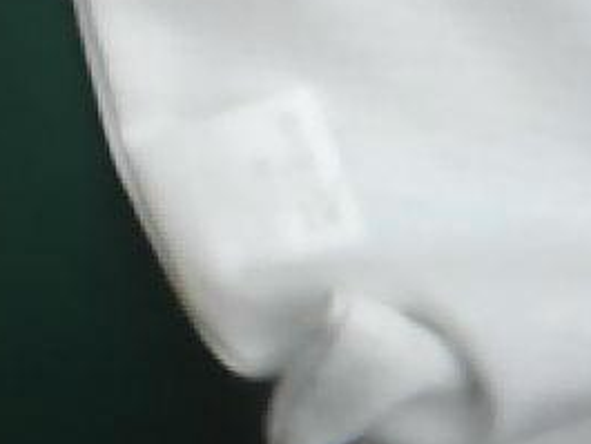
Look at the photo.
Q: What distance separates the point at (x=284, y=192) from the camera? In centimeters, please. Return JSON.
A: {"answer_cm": 12.7}
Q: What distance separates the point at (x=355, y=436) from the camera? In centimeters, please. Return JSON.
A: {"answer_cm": 12.0}
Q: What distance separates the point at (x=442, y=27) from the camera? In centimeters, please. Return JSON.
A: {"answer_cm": 12.8}
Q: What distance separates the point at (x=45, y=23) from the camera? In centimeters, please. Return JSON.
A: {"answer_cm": 12.5}
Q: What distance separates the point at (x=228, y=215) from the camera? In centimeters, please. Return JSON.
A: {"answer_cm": 12.6}
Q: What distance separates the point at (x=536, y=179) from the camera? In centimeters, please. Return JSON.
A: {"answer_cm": 13.2}
